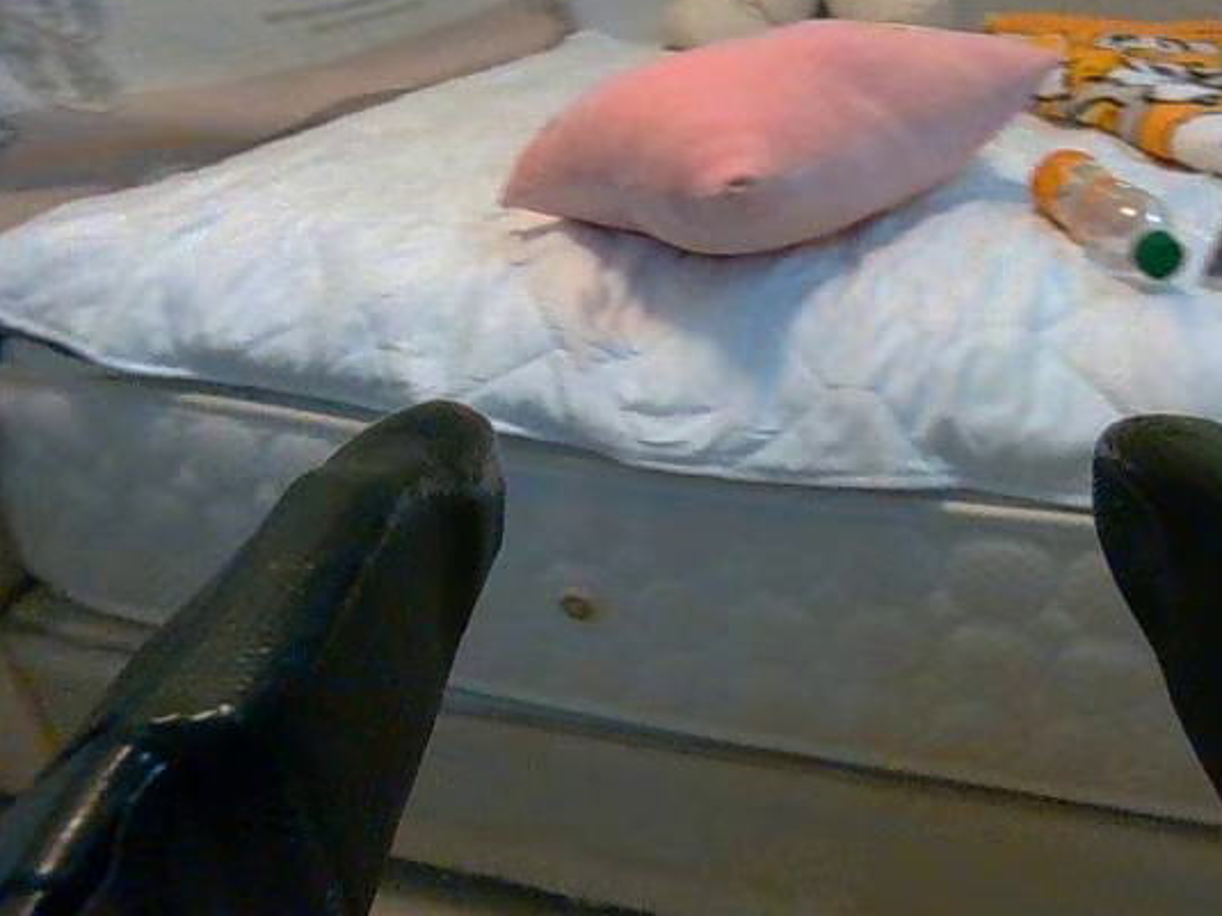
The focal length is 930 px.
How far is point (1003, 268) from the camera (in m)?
0.631
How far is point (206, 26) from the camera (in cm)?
95.6
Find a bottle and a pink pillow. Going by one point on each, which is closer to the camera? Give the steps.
Bottle: at (1111, 218), depth ~ 63.3 cm
Pink pillow: at (745, 145), depth ~ 54.5 cm
Compare the depths: 54.5 < 63.3
Closer to the camera: pink pillow
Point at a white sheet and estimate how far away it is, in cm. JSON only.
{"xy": [944, 346], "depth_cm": 56.8}
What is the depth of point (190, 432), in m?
0.663
